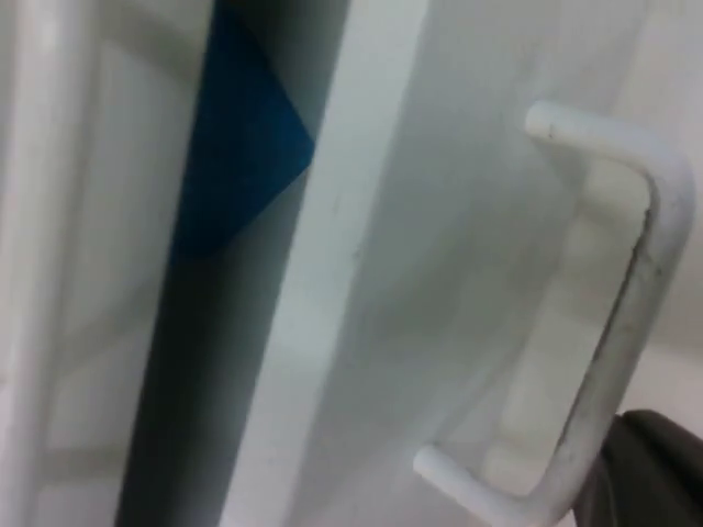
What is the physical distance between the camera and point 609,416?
9.5 centimetres

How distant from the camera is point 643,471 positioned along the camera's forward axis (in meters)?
0.094

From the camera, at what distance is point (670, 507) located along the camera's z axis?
0.277 feet

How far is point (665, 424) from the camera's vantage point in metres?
0.111

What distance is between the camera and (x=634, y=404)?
0.534 feet

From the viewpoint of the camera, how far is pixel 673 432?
0.107 m

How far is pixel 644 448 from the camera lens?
0.101 m

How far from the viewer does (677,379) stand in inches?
6.15

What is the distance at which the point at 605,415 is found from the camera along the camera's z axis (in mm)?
95
